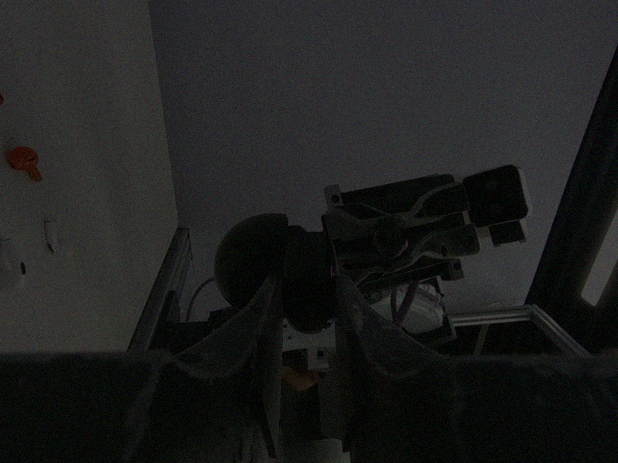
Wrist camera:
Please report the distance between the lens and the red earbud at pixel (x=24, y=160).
About 9 inches from the camera.
